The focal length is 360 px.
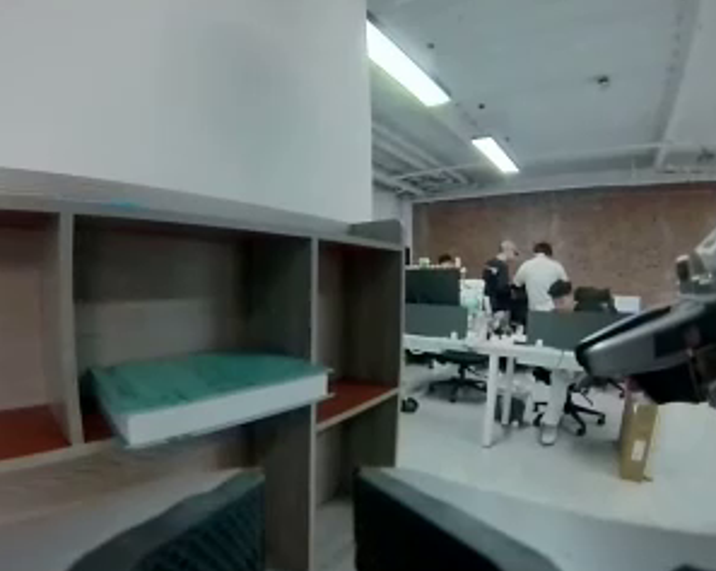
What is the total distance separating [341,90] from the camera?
2.423 ft

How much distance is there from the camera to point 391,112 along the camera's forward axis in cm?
346.9

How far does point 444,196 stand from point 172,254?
18.192ft

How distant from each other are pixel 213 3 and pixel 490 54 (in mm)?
2701

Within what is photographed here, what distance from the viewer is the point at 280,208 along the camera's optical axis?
604 millimetres

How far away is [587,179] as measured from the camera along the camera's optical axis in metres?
4.735

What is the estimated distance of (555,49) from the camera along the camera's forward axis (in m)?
2.339

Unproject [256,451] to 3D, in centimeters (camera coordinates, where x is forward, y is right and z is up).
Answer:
(56.1, -16.7, -28.4)

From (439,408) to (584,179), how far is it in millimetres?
3879

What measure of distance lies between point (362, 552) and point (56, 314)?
310 millimetres

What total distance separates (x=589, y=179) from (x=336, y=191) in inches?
211.50

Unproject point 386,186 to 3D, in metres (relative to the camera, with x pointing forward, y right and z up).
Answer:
(5.286, 0.441, 1.459)

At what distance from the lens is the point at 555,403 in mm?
2636

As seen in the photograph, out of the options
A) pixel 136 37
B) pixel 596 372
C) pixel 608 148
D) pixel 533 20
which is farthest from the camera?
pixel 608 148

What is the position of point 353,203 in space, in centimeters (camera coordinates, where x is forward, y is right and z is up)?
(77.9, -0.9, 17.9)

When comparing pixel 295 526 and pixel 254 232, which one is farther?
pixel 295 526

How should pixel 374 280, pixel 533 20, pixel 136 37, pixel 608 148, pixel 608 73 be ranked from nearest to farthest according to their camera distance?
pixel 136 37 → pixel 374 280 → pixel 533 20 → pixel 608 73 → pixel 608 148

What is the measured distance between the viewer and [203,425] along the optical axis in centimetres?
31.1

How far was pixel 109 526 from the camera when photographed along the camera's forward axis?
36.1 centimetres

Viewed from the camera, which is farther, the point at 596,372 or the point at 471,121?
the point at 471,121

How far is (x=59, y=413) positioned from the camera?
0.266 meters

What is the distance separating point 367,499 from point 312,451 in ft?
1.476

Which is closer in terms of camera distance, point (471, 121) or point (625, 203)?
point (471, 121)
